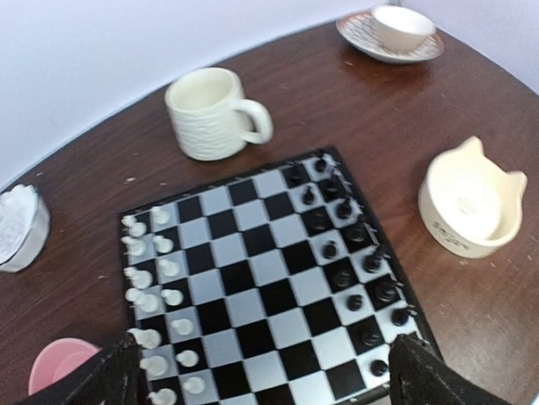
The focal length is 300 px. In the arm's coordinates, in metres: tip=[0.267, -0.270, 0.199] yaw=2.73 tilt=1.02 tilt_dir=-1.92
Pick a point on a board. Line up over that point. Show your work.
Board: pixel (276, 337)
Where the gripper would land: (284, 369)
Gap right in the picture ≈ -0.007 m
Gap up in the picture ≈ 0.029 m
Picture right, in the arm's axes = (cos(yaw), sin(yaw)) = (cos(2.73), sin(2.73)) = (-0.916, 0.400)
Picture up, in the arm's axes = (-sin(yaw), cos(yaw)) = (-0.400, -0.916)
Move = gap right × picture right + gap up × picture up = -0.007 × (-0.916, 0.400) + 0.029 × (-0.400, -0.916) = (-0.005, -0.029) m
New position = tip + move = (0.267, -0.270) + (-0.005, -0.029) = (0.262, -0.299) m
Length of the move = √((-0.005)² + (-0.029)²) = 0.029 m
Already lined up (within 0.02 m)? 0.029 ≥ 0.02, so no
